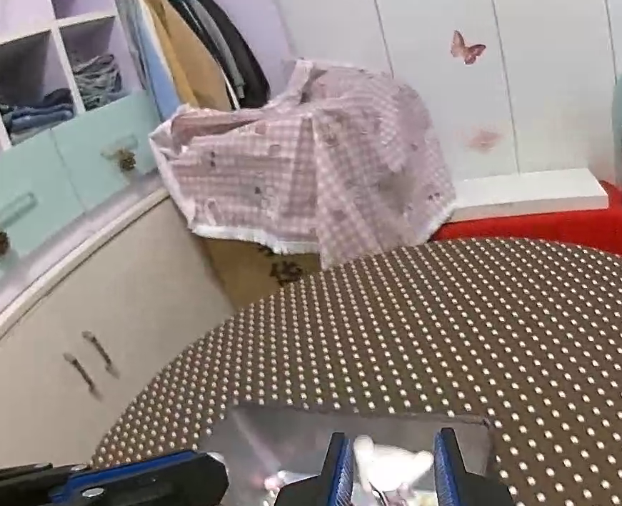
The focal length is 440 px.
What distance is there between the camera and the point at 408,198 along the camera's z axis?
1305 mm

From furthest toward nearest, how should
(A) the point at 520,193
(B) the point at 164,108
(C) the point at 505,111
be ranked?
(C) the point at 505,111 > (A) the point at 520,193 > (B) the point at 164,108

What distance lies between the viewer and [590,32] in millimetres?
1182

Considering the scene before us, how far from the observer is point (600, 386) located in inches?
9.04

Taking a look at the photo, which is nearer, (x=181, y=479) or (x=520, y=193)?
(x=181, y=479)

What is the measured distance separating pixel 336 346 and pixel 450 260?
0.506 feet

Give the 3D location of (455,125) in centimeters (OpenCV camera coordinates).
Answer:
(50.9, -48.9, 153.6)

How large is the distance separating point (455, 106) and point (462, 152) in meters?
0.183

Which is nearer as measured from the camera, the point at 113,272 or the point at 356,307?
the point at 356,307

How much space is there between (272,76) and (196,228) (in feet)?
2.549

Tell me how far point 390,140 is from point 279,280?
0.498 meters

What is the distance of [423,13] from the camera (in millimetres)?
1384

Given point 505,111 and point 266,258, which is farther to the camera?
point 505,111

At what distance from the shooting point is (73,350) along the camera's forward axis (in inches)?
32.32

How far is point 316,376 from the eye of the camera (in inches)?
13.53

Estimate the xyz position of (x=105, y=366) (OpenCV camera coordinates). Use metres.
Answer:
(-0.463, 0.224, 0.883)

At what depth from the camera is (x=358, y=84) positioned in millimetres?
1303

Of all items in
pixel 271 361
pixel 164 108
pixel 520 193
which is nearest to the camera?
pixel 271 361

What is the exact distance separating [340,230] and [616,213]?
2.842 feet

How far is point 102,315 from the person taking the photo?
35.77 inches

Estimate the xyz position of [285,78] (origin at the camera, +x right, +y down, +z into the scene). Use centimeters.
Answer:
(-11.5, -65.8, 157.3)

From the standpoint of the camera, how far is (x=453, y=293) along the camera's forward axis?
0.383 meters

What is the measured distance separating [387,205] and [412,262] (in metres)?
0.731
